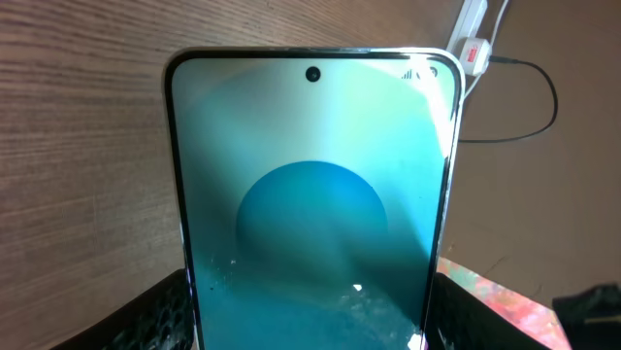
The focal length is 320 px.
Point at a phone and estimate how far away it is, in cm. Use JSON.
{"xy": [313, 129], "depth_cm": 7.2}
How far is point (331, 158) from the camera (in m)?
0.074
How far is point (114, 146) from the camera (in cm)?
13.8
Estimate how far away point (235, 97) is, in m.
0.071
